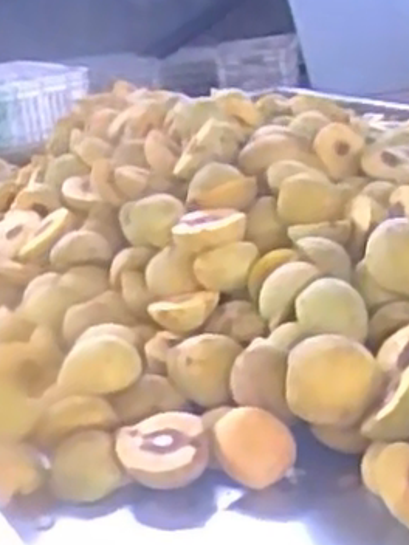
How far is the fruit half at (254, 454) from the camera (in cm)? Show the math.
Endpoints: (213, 448), (296, 448)
True span ≈ 6.4 cm
Span in pixels = 296 − 213 = 83 px
Focal length ≈ 1030 px
Depth = focal length × true span / span in pixels = 1030 × 6.4 / 83 = 79.4 cm
